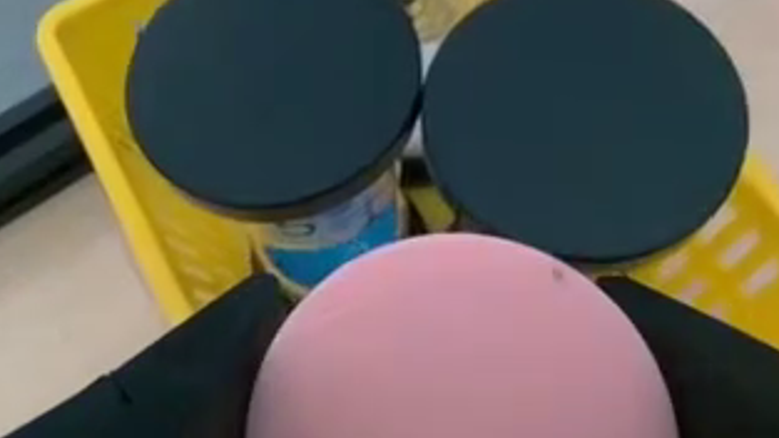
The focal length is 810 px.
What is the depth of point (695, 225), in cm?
10.4
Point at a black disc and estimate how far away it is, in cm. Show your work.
Location: (583, 83)
Endpoints: (435, 63), (737, 171)
Span in the image = √((737 − 435)² + (171 − 63)²) = 321 px
Physical span ≈ 4.3 cm
Distance = focal length × physical span / span in the image = 810 × 4.3 / 321 = 10.9 cm
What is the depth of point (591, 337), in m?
0.08
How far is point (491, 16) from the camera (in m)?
0.12
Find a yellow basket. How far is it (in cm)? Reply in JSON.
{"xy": [760, 267], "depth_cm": 15.5}
